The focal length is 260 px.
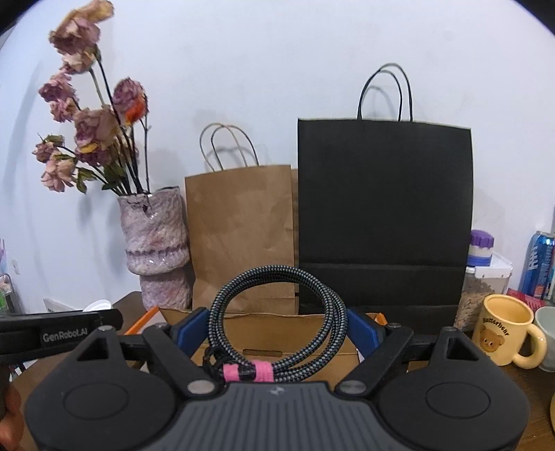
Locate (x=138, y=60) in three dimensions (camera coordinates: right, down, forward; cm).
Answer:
(-33.7, -45.5, 42.3)

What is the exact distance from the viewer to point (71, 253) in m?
0.66

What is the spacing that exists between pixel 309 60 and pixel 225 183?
27.4 cm

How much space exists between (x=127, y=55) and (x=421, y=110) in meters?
0.68

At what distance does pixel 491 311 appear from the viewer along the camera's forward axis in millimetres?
288

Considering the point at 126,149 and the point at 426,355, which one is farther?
the point at 126,149

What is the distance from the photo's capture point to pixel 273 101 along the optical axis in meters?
0.41

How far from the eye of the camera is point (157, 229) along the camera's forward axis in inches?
16.21

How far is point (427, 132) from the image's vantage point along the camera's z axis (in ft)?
0.90

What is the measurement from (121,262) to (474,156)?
0.85 m

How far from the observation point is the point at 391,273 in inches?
13.30

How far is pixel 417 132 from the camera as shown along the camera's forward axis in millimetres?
279

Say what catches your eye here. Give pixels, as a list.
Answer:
- blue can (539, 264)
- yellow bear mug (507, 329)
- coiled braided cable (281, 312)

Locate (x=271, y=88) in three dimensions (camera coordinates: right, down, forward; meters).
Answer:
(-0.013, -0.292, 0.399)

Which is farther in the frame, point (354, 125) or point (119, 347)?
point (354, 125)

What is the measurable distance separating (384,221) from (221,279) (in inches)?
11.53

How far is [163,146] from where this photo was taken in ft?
1.56

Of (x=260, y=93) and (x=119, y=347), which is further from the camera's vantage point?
(x=260, y=93)
